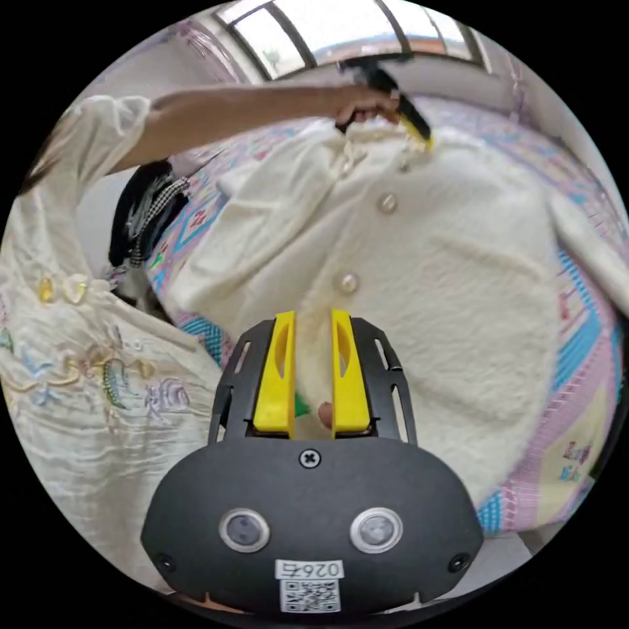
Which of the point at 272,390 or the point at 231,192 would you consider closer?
the point at 272,390

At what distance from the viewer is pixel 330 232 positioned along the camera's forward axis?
19.4 centimetres

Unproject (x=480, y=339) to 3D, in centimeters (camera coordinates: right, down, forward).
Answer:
(13.8, 1.7, 11.9)

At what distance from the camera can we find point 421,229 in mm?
169

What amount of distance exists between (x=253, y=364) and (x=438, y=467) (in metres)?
0.083

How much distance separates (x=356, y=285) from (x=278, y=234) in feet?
0.446

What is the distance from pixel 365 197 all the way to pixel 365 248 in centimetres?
7.1

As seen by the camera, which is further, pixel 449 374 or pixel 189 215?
pixel 189 215

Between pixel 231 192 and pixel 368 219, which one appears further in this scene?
pixel 231 192

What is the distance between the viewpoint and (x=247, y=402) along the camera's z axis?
6.6cm

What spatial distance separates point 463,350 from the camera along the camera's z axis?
0.123 metres

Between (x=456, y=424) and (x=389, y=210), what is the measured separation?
0.723 feet

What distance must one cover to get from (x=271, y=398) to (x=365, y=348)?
0.050 metres

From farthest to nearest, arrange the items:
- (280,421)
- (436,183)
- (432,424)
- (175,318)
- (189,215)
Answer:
1. (189,215)
2. (175,318)
3. (436,183)
4. (432,424)
5. (280,421)

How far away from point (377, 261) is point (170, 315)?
1.397ft

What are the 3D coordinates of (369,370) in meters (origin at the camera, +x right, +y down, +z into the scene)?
(0.023, 0.023, 0.079)

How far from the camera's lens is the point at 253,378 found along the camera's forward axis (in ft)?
0.248

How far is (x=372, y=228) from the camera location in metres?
0.182

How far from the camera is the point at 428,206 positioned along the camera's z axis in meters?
0.170

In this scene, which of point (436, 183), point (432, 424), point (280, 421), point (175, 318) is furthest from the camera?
point (175, 318)

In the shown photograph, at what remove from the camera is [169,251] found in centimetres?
51.0

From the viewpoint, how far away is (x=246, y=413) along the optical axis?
0.062 m

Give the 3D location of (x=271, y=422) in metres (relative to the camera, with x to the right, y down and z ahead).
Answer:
(-0.016, 0.038, 0.060)
